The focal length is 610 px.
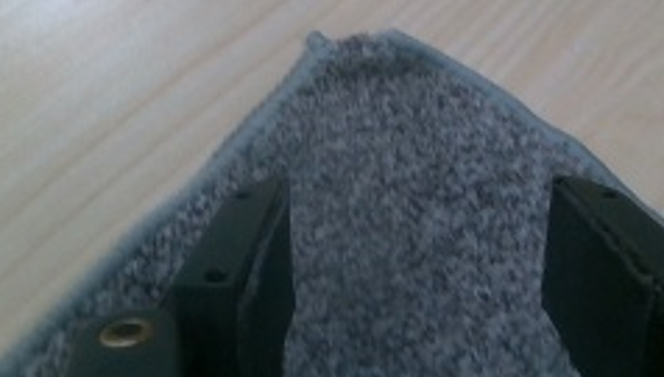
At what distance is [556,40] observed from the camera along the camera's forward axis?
0.20 meters

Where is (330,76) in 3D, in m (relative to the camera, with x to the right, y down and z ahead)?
(0.000, -0.034, 0.185)

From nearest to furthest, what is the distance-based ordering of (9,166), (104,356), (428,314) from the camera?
(104,356) < (428,314) < (9,166)

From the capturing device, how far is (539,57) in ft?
0.64

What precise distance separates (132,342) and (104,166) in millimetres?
120

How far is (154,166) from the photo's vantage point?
176 mm

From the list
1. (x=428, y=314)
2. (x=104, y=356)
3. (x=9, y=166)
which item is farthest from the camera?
(x=9, y=166)

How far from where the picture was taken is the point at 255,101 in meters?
0.19

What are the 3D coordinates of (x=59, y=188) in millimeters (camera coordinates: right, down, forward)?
(-76, 0, 173)

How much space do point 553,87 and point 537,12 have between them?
0.106 feet

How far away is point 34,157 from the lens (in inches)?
6.99

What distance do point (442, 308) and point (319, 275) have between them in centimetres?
3.2

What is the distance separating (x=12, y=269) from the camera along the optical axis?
6.37 inches

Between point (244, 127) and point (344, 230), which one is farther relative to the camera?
point (244, 127)

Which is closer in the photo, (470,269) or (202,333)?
(202,333)

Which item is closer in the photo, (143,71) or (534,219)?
(534,219)

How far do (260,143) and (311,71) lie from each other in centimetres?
3.0

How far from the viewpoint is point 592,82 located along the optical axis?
19.1cm

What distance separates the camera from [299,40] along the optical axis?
19.9 cm

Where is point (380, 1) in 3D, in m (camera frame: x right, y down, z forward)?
(0.017, -0.064, 0.207)

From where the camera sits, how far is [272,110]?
0.18m

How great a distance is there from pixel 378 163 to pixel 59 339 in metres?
0.09

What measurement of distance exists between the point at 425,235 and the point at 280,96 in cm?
6.4
